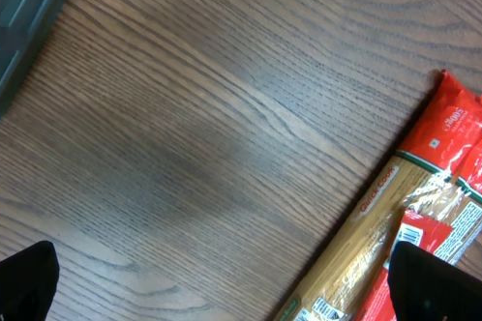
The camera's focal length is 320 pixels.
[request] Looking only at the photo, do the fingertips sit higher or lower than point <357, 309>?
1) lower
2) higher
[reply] 2
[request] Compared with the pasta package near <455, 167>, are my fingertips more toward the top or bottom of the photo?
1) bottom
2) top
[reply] 1
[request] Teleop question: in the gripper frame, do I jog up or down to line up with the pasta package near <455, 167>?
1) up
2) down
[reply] 2
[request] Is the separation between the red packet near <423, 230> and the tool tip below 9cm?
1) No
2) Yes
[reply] 1
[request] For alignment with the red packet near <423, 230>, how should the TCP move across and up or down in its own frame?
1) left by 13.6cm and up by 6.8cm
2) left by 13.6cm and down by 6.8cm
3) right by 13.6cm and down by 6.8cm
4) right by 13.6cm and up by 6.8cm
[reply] 3
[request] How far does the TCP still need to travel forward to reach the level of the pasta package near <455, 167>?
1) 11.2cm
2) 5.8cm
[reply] 1
